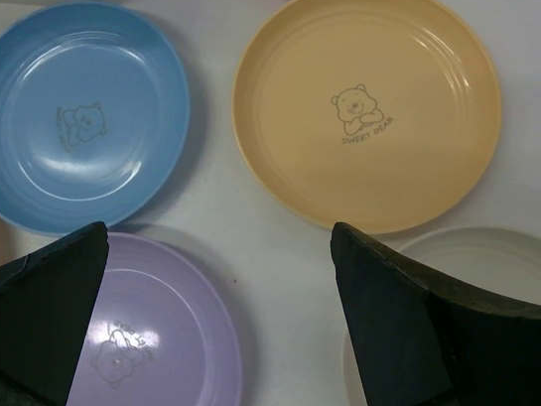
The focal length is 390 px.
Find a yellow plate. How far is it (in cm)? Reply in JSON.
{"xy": [367, 97], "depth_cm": 31.4}
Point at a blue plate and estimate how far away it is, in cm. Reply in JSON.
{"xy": [74, 112], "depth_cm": 33.5}
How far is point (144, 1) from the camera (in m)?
0.349
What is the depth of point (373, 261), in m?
0.103
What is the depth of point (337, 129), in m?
0.313
